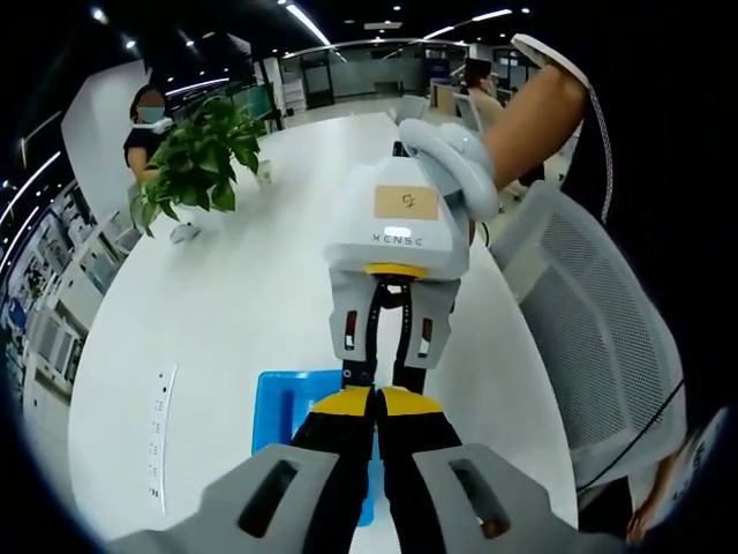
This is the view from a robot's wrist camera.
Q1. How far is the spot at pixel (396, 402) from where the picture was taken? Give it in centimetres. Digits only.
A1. 9.5

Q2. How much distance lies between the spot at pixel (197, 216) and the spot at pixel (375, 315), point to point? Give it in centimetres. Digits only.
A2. 65.3

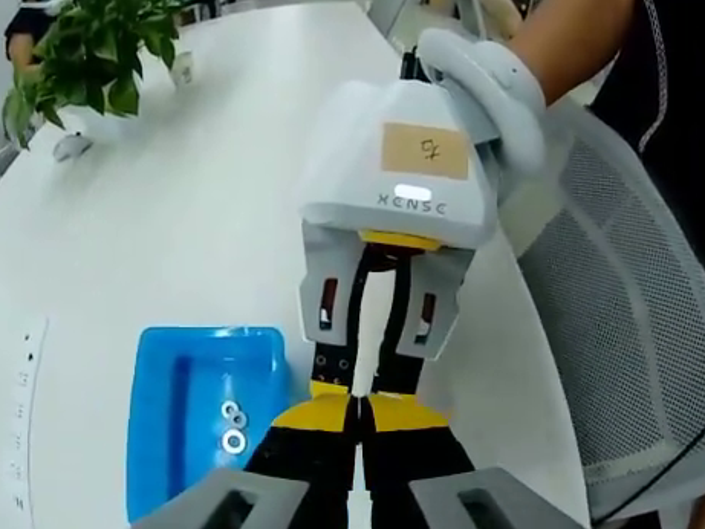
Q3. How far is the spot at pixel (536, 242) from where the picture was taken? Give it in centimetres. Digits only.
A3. 35.6

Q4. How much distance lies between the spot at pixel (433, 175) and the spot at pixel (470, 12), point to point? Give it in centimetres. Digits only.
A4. 178.6

